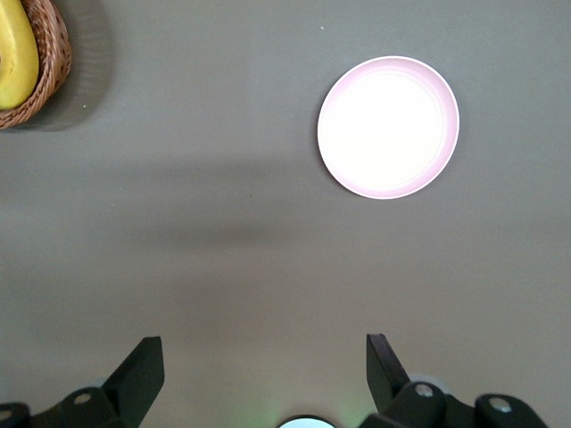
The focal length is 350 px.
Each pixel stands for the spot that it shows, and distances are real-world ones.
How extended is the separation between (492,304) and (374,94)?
1.291 feet

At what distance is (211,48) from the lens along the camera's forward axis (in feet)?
1.609

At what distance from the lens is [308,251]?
0.563m

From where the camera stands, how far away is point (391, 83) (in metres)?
0.477

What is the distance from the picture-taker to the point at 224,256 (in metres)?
0.575

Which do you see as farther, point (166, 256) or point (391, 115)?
point (166, 256)

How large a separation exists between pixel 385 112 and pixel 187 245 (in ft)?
1.225

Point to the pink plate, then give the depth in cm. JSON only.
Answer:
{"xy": [388, 127], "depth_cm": 49.6}

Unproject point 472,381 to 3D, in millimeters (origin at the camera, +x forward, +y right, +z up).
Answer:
(608, 329, -295)

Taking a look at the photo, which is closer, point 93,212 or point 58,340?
point 93,212

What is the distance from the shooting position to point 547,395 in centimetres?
60.6

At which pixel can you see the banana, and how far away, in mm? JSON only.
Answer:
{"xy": [16, 54], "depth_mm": 458}

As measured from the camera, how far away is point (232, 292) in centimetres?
59.1

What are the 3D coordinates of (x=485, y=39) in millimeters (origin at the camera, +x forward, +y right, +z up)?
(465, 270, 240)

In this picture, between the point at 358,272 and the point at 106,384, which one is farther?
the point at 358,272

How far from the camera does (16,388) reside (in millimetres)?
679

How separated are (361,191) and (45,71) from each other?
18.03 inches

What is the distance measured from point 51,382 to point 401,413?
2.647ft

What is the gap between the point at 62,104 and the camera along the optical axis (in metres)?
0.525
